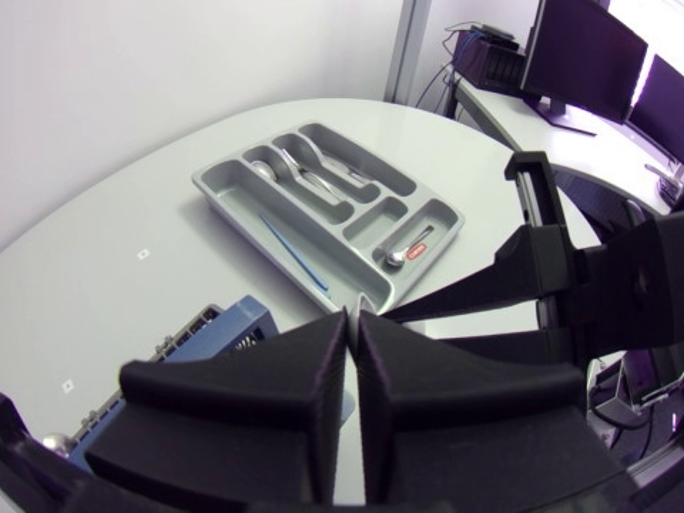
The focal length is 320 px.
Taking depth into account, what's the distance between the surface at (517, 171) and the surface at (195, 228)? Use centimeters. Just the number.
45.6

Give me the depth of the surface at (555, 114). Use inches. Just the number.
40.4

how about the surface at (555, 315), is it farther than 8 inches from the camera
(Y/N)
N

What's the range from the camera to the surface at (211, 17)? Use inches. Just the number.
19.5

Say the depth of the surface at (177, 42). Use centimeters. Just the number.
47.9

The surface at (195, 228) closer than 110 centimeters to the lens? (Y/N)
Y

